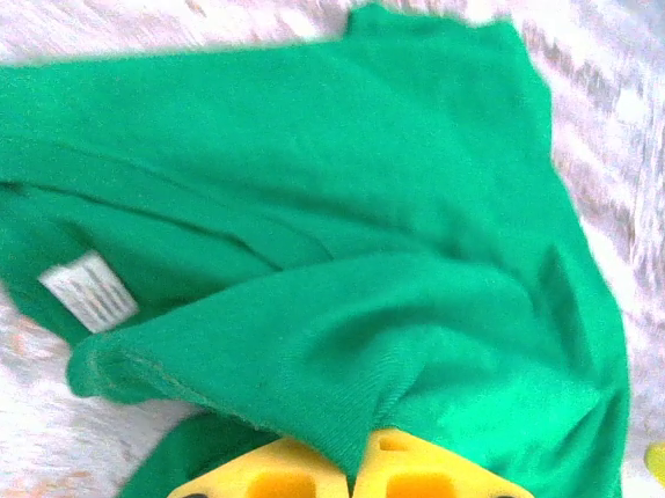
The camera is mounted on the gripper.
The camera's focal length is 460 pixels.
**Question:** If the small white label at (x=85, y=284) swapped spots with whatever lies at the centre of the frame, would the centre item head left or right?
**Answer:** left

**Question:** Which side edge, left or right, would the small white label at (x=85, y=284) leave the frame through if it took the longest horizontal path out?
**Answer:** right

